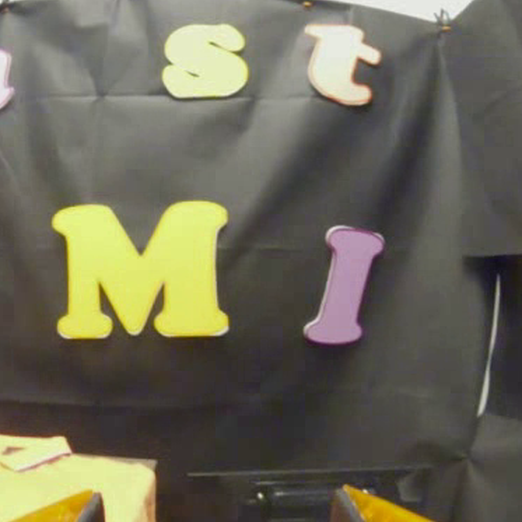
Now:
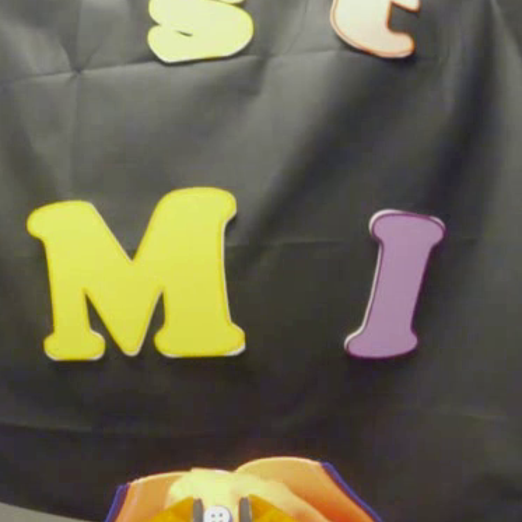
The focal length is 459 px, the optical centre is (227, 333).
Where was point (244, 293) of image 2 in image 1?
[228, 286]
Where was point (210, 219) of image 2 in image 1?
[207, 226]
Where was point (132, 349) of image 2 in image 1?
[135, 329]
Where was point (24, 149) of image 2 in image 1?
[51, 157]
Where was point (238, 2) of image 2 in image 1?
[237, 50]
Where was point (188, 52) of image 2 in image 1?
[194, 90]
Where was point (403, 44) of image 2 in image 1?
[363, 94]
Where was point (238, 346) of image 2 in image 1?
[223, 328]
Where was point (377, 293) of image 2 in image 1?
[330, 291]
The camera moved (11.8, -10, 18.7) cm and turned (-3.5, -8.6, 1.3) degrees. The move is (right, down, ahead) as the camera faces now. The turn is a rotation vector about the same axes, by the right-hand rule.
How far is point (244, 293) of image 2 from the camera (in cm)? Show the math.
Same point in image 1: (228, 286)
Lens distortion: too large to triangulate
Depth: about 80.0 cm
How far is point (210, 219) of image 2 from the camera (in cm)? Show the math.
Same point in image 1: (207, 226)
Lens distortion: too large to triangulate
Depth: about 76.7 cm
